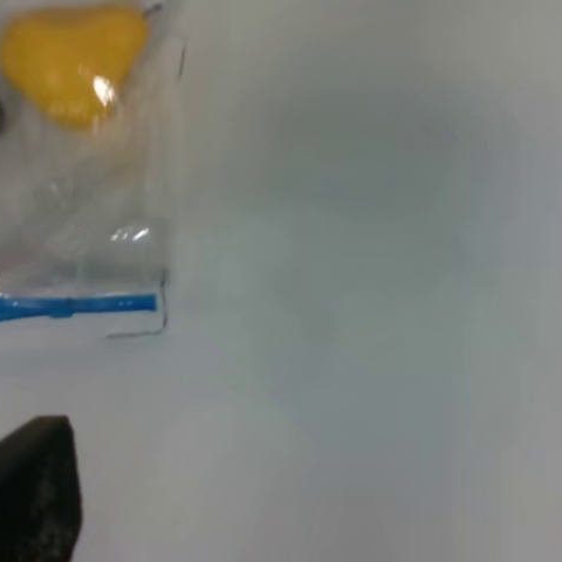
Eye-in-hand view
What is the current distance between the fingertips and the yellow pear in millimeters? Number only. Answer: 383
